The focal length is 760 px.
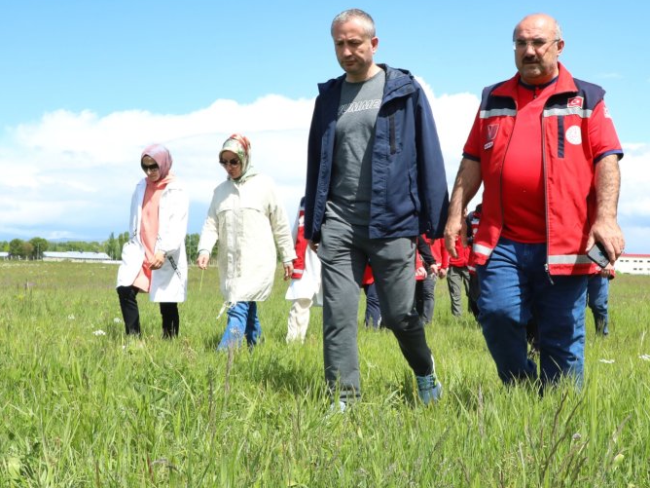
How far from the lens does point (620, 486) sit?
263cm

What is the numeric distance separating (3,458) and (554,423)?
206 cm

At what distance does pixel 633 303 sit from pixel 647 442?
1260cm

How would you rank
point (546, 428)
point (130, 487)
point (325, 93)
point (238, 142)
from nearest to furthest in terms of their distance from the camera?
1. point (130, 487)
2. point (546, 428)
3. point (325, 93)
4. point (238, 142)

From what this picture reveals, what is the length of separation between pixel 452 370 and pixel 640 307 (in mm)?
9278

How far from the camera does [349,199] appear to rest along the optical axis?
4.53 meters

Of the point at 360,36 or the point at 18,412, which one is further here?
the point at 360,36

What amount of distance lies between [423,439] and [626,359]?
3.61 m

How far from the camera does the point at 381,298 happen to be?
183 inches

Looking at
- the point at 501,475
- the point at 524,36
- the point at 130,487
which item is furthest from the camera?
the point at 524,36

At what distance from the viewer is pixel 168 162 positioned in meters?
8.02

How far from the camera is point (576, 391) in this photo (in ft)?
12.3

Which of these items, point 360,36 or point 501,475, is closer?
point 501,475

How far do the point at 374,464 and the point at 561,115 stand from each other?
7.34 feet

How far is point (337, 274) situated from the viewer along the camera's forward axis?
15.0ft

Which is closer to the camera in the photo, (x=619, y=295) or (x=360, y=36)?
(x=360, y=36)

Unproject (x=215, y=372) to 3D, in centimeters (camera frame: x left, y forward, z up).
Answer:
(61, 431, -72)

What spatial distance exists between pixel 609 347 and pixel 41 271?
38.1 metres

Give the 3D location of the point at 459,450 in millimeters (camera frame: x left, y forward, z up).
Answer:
(-521, 2893, -795)

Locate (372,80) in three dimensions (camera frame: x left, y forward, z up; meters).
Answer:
(-0.29, 4.63, 1.00)

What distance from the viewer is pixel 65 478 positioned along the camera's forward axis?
8.78 feet

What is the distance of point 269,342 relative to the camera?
6.91 meters

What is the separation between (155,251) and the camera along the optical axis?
304 inches
